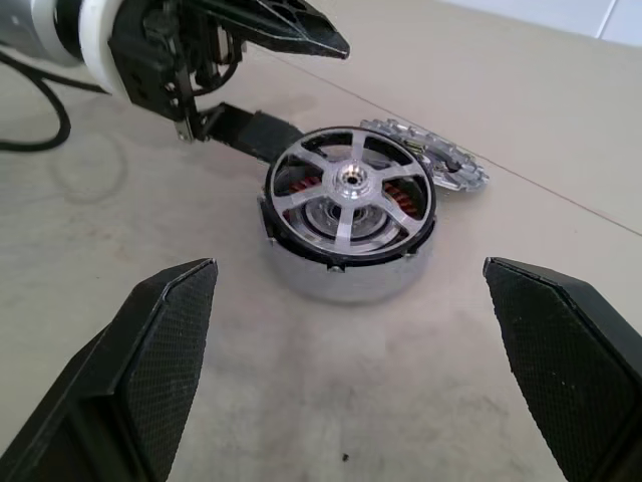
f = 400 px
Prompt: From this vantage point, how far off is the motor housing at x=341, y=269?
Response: roughly 177mm

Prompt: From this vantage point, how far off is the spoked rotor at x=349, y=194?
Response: roughly 191mm

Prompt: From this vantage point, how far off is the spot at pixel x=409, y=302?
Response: roughly 189mm

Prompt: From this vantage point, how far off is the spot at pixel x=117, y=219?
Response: roughly 234mm

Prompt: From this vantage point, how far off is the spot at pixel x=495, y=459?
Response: roughly 140mm

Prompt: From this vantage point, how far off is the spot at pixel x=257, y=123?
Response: roughly 217mm

